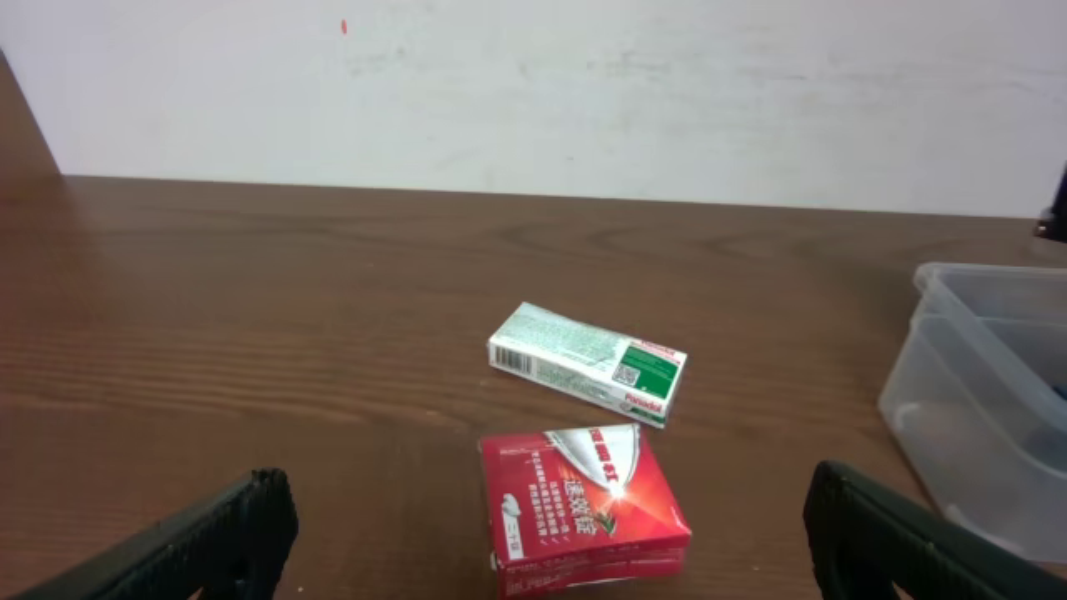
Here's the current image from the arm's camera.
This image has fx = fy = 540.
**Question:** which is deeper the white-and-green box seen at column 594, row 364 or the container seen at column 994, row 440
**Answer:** That's the white-and-green box.

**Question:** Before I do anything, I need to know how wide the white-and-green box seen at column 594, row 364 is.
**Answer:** Something like 4.6 centimeters.

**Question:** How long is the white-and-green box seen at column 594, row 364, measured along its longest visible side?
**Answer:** It measures roughly 11.6 centimeters.

